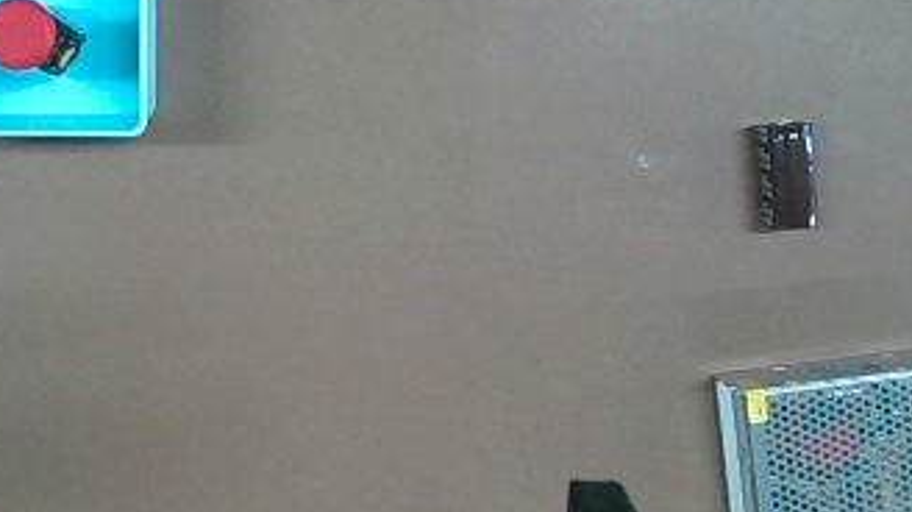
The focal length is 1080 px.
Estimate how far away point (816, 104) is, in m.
0.638
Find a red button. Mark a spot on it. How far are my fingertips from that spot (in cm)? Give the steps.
Where the fingertips would meet: pixel (255, 511), depth ~ 16.4 cm
Red button: pixel (20, 34), depth ~ 55.9 cm
Forward = object depth - fingertip depth = 55.9 - 16.4 = 39.5 cm
Right of the fingertips ~ -14.6 cm
Down from the fingertips ~ -9.8 cm
Straight-line distance = sqrt(forward**2 + right**2 + down**2) = sqrt(39.5**2 + (-14.6)**2 + (-9.8)**2) = 43.2 cm
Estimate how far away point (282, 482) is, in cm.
64.4
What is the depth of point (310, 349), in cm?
64.3
